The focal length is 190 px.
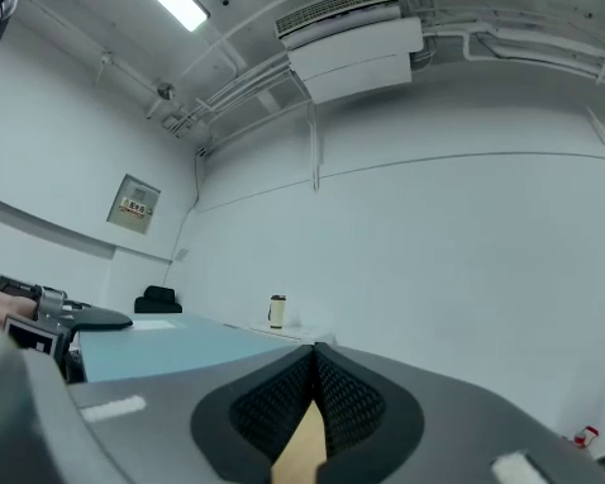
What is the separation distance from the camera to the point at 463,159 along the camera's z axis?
3.223 ft

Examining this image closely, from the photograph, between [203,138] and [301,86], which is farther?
[203,138]

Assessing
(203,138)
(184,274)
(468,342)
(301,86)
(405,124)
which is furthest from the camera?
(203,138)

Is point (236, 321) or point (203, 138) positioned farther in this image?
point (203, 138)

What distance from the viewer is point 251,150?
2.13 meters

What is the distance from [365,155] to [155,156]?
93.53 inches

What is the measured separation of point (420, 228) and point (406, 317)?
516 millimetres

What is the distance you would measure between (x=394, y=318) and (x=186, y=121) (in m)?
2.91

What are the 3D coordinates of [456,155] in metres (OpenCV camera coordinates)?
(1.025, -0.603, 1.016)

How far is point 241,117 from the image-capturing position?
2.18 meters

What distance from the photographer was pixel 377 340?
92.8 centimetres

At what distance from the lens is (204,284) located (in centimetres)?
177.6

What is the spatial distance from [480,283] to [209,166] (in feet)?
10.39

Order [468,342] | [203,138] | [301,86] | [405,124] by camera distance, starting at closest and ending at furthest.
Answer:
1. [468,342]
2. [405,124]
3. [301,86]
4. [203,138]

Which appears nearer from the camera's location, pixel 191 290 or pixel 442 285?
pixel 442 285

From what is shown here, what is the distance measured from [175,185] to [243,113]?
4.061 ft

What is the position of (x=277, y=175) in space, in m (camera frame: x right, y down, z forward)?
(-0.232, -0.619, 1.741)

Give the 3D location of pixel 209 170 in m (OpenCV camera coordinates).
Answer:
(-1.311, -1.011, 2.506)

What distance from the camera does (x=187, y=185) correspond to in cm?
230.8

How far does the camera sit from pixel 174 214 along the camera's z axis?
213.8 cm

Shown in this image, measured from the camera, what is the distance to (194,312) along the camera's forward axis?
1742 mm

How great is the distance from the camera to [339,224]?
127.2cm

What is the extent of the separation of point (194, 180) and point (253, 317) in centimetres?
205.1
